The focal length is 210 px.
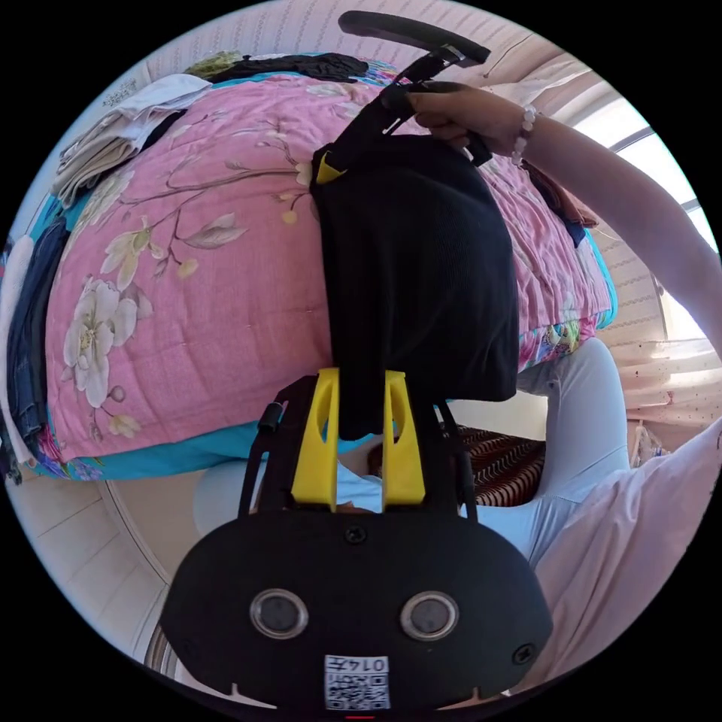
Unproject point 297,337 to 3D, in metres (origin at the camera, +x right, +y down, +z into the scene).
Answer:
(-0.051, -0.024, 0.159)

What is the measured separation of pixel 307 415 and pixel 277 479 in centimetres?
3.1

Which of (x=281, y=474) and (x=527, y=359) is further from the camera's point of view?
(x=527, y=359)

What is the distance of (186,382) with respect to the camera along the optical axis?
0.132m

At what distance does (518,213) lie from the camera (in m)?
0.281

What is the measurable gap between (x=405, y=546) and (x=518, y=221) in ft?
1.609

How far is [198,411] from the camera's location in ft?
0.456

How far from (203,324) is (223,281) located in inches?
1.49

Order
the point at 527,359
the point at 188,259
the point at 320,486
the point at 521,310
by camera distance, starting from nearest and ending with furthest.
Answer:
the point at 320,486, the point at 188,259, the point at 521,310, the point at 527,359

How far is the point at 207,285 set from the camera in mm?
135

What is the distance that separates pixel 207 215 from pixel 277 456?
220 millimetres

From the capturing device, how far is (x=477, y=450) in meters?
0.459

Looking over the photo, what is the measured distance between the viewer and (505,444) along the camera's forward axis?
43.3 cm

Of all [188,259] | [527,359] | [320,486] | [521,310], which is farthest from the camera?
[527,359]

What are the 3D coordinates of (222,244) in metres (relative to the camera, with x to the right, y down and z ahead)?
(-0.121, -0.107, 0.141)

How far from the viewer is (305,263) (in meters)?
0.161

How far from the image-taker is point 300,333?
159mm

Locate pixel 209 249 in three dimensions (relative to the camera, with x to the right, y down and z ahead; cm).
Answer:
(-13.2, -10.2, 13.6)

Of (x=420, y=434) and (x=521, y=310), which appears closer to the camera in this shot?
(x=420, y=434)

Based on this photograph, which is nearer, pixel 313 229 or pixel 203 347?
pixel 203 347

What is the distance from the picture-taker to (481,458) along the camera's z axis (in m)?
0.415

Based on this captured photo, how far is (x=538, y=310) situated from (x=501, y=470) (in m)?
0.310

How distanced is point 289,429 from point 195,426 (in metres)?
0.128
